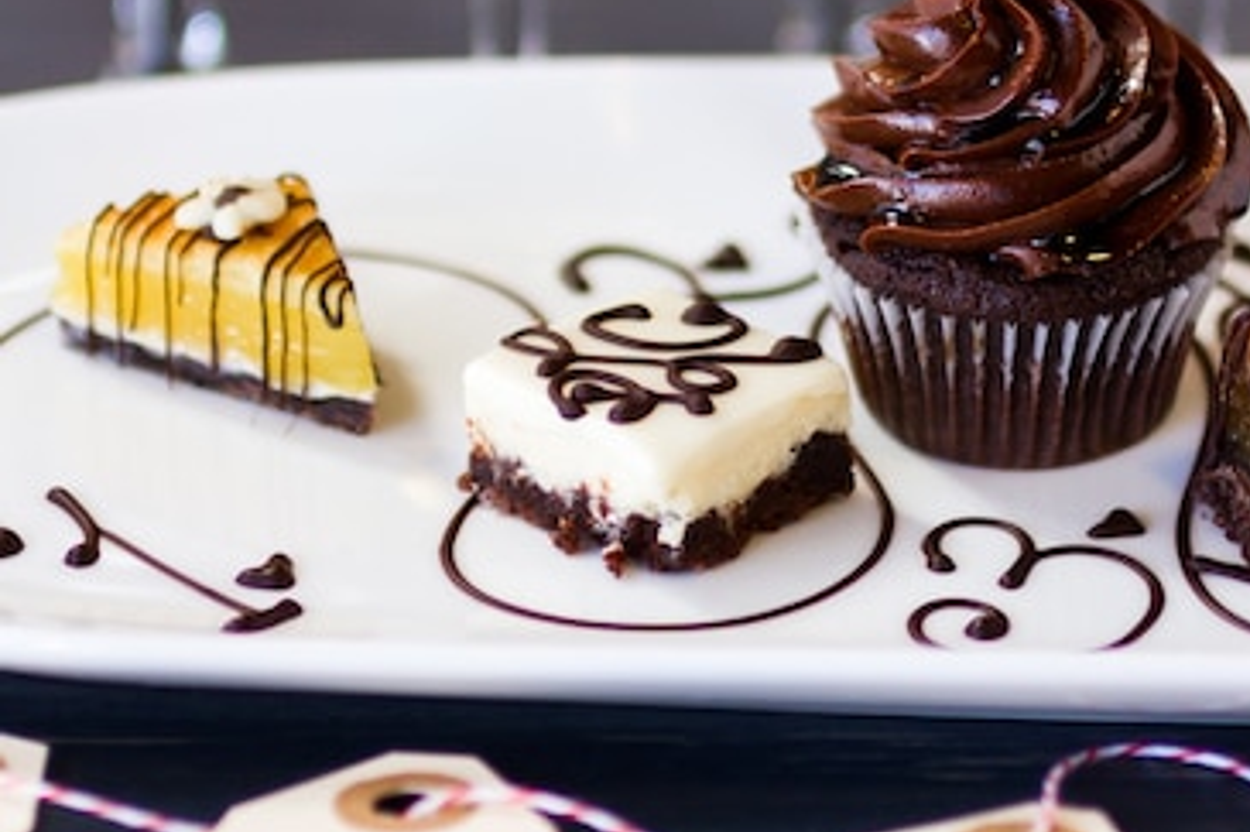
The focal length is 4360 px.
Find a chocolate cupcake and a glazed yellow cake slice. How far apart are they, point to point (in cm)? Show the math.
Chocolate cupcake: at (1022, 213), depth ≈ 59.6 cm
Glazed yellow cake slice: at (224, 296), depth ≈ 62.4 cm
Offset in the image plane ≈ 11.3 cm
Depth offset = 62.4 − 59.6 = 2.8 cm
Total distance = √(offset in the image plane² + depth offset²) = √(11.3² + 2.8²) = 11.6 cm
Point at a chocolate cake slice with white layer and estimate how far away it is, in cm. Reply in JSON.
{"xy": [659, 429], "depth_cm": 57.4}
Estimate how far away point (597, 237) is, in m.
0.68
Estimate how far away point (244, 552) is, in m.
0.58
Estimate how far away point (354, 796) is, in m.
0.53
